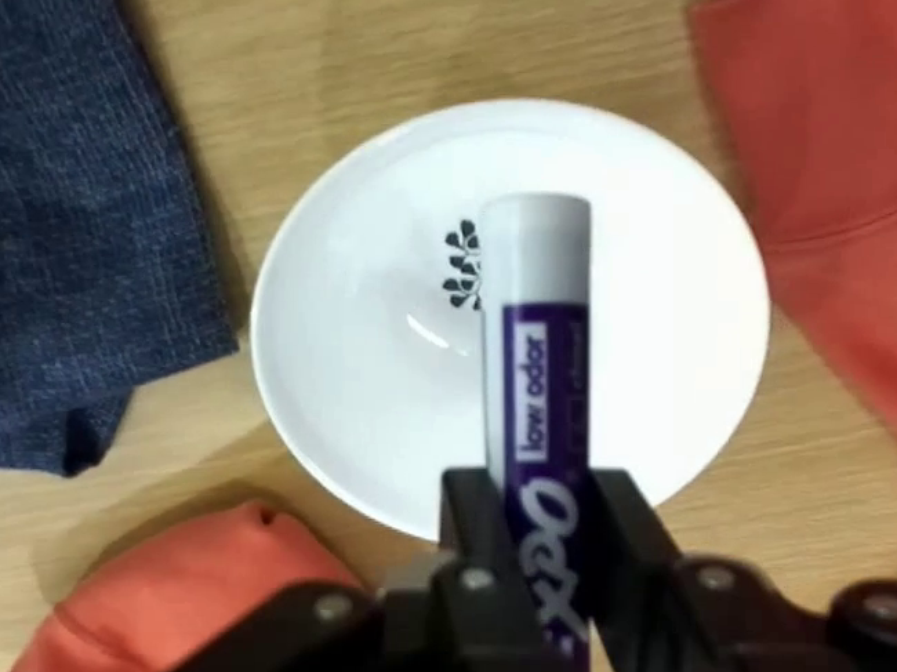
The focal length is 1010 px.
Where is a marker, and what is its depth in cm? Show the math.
Location: (536, 226)
Opposite edges: (488, 434), (588, 434)
Size in the image = 588 − 488 = 100 px
Actual size ≈ 1.6 cm
Depth = focal length × actual size ÷ size in the image = 1010 × 1.6 ÷ 100 = 16.2 cm
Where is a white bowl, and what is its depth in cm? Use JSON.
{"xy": [363, 320], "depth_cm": 34.6}
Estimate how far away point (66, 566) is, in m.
0.45
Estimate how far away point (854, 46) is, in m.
0.29
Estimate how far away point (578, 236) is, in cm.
16.2
